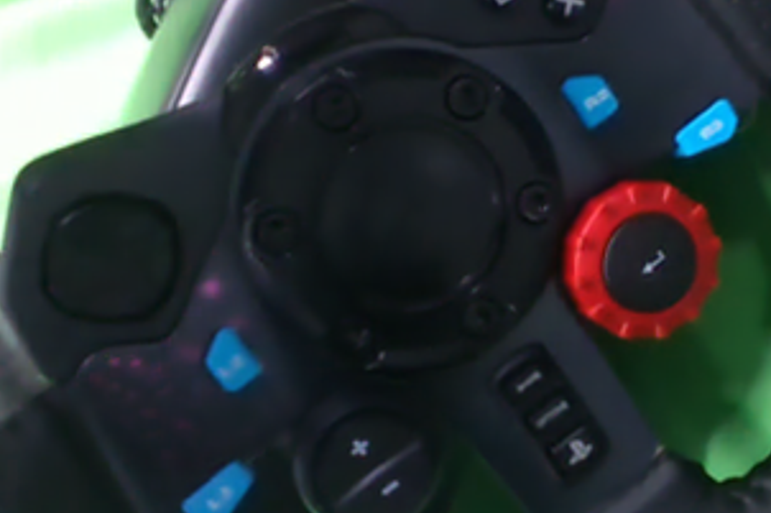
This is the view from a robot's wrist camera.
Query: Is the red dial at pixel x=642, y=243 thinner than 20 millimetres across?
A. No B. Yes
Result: A.
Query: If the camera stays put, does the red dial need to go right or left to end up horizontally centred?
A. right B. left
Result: B.
